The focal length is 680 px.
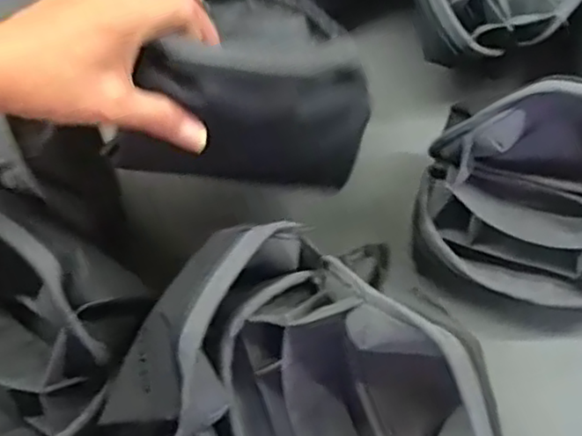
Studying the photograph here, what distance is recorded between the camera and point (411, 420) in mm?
402

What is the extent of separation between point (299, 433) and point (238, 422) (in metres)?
0.04

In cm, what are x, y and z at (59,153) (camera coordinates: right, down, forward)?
(-14.6, -4.1, 44.4)

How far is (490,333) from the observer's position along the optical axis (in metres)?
0.50

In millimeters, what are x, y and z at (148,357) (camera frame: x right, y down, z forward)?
(-79, 78, 391)

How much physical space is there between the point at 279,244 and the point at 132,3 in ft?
0.51

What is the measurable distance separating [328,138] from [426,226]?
0.11 m

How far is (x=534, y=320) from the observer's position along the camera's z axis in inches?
20.05

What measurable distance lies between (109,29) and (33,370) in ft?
0.76

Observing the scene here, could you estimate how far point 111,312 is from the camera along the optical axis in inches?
17.16

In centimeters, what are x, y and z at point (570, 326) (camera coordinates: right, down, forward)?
(21.1, 8.2, 50.1)

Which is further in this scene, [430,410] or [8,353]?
[8,353]

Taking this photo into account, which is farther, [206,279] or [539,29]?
[539,29]

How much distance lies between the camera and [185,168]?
42.0 centimetres

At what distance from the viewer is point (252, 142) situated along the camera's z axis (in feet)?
1.33

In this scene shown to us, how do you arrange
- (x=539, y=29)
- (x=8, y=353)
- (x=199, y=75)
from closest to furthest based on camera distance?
1. (x=199, y=75)
2. (x=8, y=353)
3. (x=539, y=29)

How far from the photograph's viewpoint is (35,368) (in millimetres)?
454

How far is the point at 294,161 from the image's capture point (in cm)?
43.7

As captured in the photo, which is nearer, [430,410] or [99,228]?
[430,410]

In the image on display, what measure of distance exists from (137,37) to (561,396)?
1.244 ft

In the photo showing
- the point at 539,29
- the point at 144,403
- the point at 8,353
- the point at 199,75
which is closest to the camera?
the point at 199,75

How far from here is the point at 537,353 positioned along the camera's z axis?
49.3cm

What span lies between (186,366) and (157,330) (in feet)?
0.12
